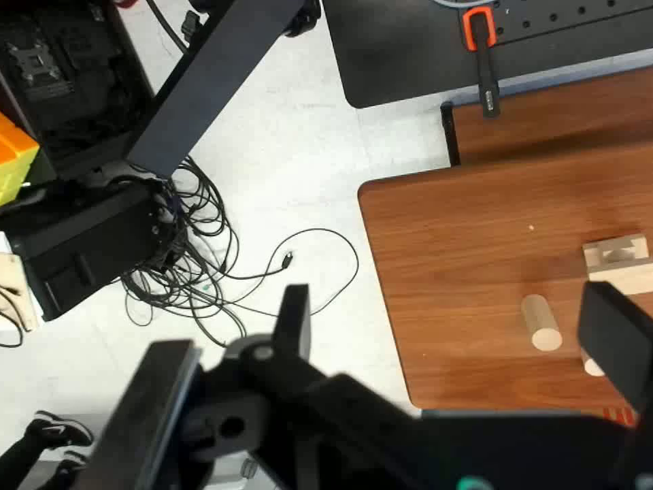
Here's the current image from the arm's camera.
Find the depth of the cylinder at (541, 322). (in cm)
54.1

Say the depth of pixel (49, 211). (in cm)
140.5

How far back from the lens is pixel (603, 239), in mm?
541

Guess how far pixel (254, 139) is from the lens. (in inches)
59.9

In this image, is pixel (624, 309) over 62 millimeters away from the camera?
Yes

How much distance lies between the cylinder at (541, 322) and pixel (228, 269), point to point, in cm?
138.6

